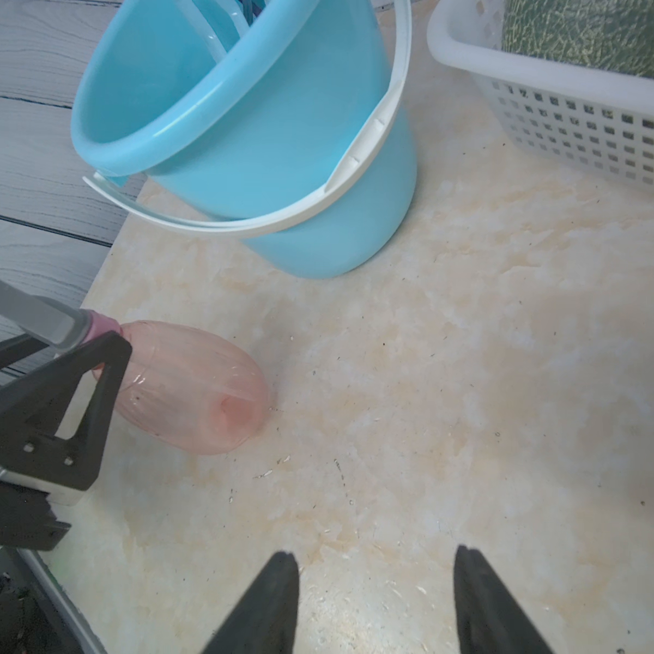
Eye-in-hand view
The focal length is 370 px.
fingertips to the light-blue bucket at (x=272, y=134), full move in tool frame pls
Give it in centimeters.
left 5.6 cm, then up 9.5 cm, then forward 15.2 cm
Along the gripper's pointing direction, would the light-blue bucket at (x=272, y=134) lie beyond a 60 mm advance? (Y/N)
Y
